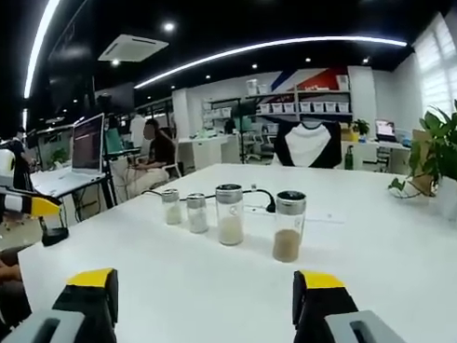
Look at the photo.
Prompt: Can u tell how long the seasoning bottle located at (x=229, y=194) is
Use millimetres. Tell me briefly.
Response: The longest visible dimension of the seasoning bottle located at (x=229, y=194) is 131 mm.

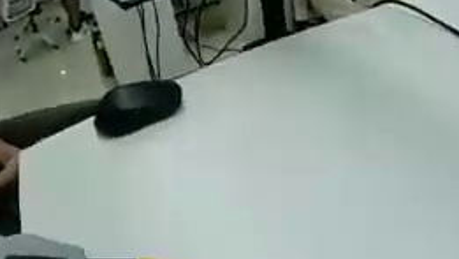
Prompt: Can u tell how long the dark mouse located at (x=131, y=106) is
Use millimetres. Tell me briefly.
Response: The longest visible dimension of the dark mouse located at (x=131, y=106) is 99 mm.

